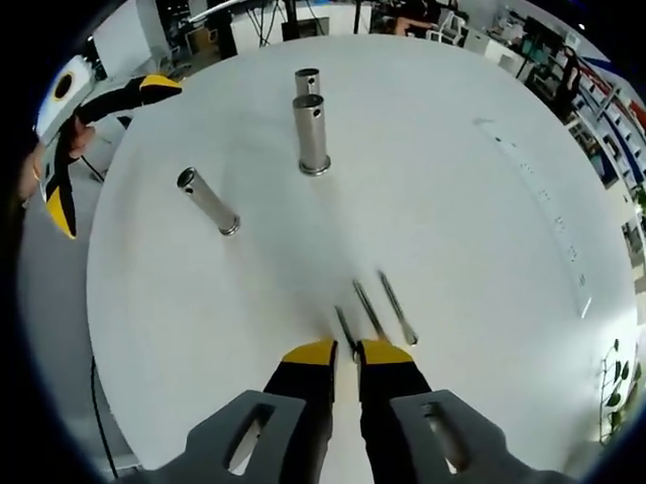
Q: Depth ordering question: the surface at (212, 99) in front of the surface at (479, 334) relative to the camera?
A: No.
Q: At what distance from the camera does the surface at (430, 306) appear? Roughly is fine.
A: From the viewpoint of this photo, the surface at (430, 306) is 13 cm away.
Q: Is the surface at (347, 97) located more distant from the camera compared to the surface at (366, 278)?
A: Yes.
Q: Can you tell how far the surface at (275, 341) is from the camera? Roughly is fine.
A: In camera coordinates, the surface at (275, 341) has a depth of 12 cm.
